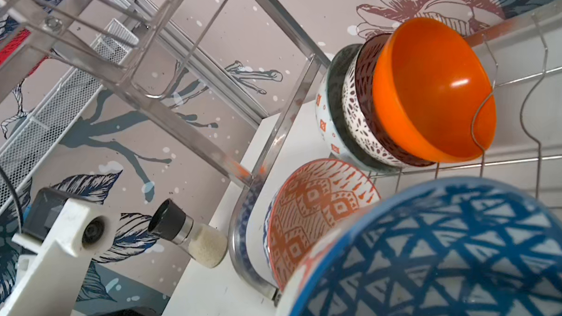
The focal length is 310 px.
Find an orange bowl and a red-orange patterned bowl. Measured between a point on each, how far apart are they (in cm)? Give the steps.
Orange bowl: at (430, 77), depth ≈ 27.2 cm
Red-orange patterned bowl: at (328, 188), depth ≈ 28.7 cm
Offset across the image ≈ 12.5 cm
Depth offset = 28.7 - 27.2 = 1.5 cm
Total distance = √(offset across the image² + depth offset²) = √(12.5² + 1.5²) = 12.6 cm
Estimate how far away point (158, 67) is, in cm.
71.4
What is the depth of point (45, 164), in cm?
58.2
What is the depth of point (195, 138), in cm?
24.8
